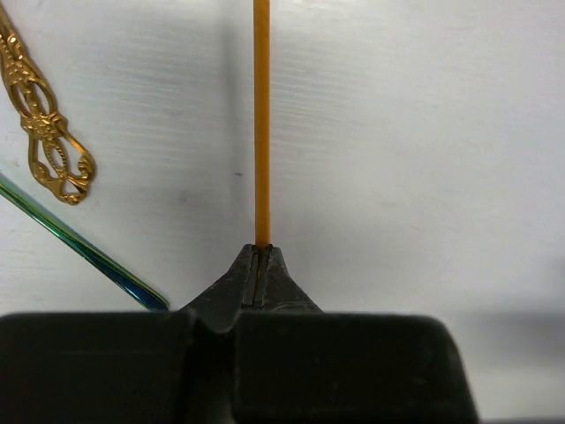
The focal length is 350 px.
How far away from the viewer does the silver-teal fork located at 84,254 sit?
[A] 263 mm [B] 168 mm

[B] 168 mm

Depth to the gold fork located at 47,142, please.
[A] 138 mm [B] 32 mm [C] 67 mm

[A] 138 mm

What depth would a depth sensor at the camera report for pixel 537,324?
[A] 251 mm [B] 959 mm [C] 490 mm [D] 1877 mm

[A] 251 mm

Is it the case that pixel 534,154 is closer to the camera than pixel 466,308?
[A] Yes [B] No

[A] Yes

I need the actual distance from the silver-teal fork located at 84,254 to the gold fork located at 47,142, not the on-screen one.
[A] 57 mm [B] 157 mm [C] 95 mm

[A] 57 mm

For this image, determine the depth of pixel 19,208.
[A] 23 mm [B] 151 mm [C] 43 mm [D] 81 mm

[B] 151 mm

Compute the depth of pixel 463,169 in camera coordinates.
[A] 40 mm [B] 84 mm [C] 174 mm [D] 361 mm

[C] 174 mm

